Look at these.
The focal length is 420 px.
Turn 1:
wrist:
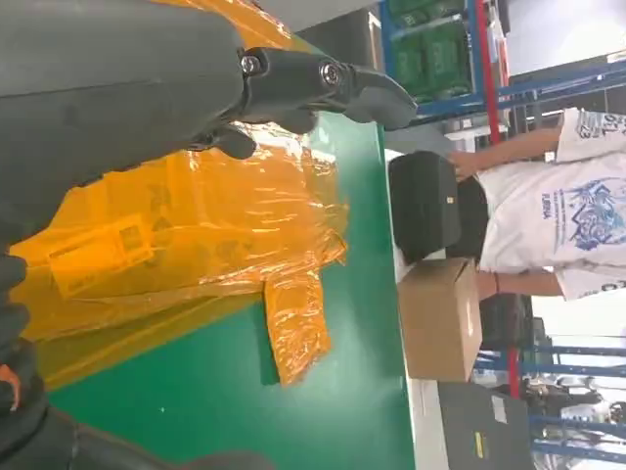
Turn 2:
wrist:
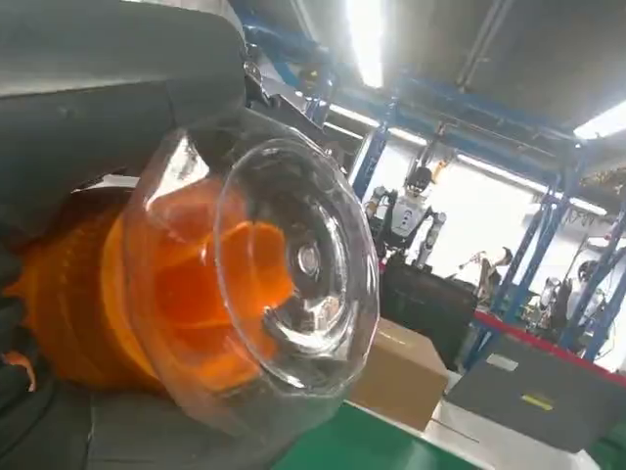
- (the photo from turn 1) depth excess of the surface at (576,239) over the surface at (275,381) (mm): 649
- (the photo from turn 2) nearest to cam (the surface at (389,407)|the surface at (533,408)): surface at (389,407)
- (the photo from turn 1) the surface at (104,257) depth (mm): 291
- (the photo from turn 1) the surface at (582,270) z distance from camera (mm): 1145
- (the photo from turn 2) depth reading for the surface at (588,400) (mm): 839
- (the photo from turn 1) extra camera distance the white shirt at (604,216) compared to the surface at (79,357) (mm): 800
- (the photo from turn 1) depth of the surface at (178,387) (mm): 345
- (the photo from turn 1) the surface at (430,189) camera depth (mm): 846
